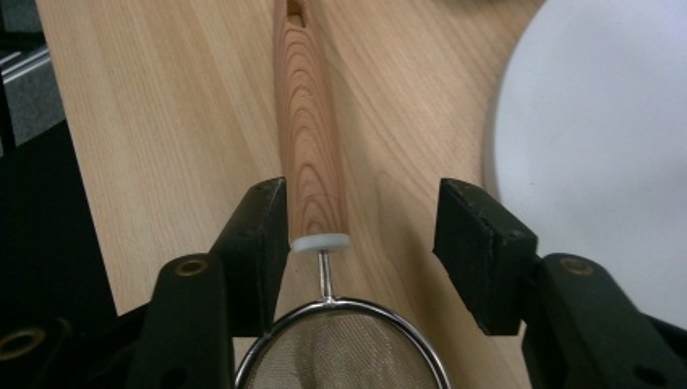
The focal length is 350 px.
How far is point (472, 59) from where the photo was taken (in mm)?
149

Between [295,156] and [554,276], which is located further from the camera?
[295,156]

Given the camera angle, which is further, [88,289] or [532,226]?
[88,289]

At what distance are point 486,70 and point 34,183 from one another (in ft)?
1.00

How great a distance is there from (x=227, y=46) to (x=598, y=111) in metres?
0.16

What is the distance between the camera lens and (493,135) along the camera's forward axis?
13.2 cm

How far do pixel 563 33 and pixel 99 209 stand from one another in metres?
0.21

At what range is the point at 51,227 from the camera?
24.2cm

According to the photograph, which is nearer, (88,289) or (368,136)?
(368,136)

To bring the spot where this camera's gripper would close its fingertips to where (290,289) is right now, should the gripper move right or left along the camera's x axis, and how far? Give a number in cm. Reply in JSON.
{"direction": "left", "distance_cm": 3.0}

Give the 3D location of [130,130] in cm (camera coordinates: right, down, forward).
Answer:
(-10.1, -3.0, 16.7)

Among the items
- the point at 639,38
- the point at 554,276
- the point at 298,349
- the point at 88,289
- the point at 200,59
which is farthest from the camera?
the point at 88,289

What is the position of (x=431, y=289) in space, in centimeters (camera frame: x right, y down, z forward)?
(3.4, 3.6, 13.3)

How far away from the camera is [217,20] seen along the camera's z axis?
0.17 metres

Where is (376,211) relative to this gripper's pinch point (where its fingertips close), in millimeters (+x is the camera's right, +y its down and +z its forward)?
(5, 0, 30)

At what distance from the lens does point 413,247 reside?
0.14 m

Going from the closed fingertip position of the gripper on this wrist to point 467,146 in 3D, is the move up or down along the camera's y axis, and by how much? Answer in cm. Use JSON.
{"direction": "up", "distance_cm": 2.6}

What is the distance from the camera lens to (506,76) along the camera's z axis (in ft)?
0.44

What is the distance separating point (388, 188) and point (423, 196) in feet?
0.05

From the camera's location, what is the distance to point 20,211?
24.9cm

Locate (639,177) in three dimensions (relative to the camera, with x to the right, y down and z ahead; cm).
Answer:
(10.3, -0.6, 12.2)

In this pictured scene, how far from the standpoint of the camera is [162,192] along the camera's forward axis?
6.21 inches

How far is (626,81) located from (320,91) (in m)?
0.11

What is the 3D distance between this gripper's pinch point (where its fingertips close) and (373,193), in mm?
32

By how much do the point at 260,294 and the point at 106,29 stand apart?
18.4 cm

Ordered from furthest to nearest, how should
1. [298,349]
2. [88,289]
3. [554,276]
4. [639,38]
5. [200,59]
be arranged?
1. [88,289]
2. [200,59]
3. [639,38]
4. [298,349]
5. [554,276]

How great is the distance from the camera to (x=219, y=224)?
15.1cm
